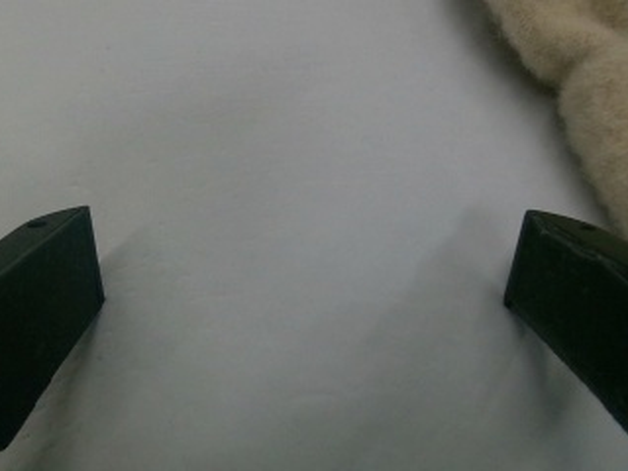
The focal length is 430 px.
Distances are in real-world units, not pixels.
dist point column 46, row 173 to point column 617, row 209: 15 centimetres.
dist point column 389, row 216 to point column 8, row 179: 10 centimetres.
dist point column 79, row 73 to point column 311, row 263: 9 centimetres.
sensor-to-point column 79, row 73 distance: 12 centimetres.
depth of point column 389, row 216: 11 centimetres.
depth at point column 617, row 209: 11 centimetres.
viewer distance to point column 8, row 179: 10 centimetres.
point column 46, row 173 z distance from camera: 10 centimetres.
